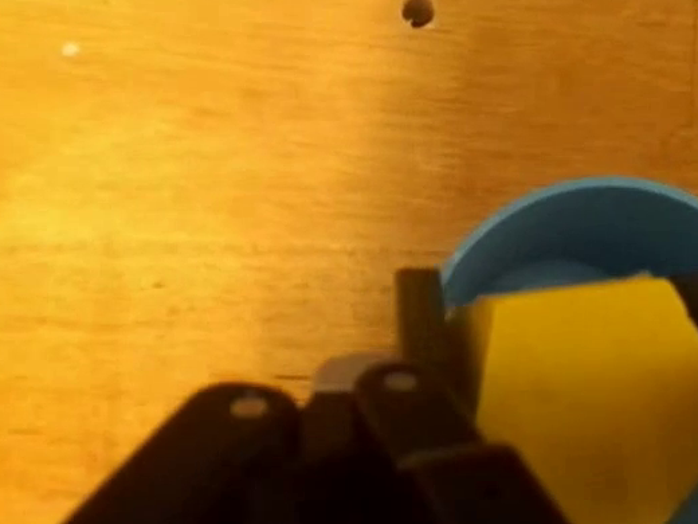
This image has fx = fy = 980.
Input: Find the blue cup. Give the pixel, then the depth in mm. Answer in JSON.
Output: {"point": [619, 227], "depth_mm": 204}
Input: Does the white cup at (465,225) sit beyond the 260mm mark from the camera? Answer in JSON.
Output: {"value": null}
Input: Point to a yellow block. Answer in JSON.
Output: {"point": [604, 394]}
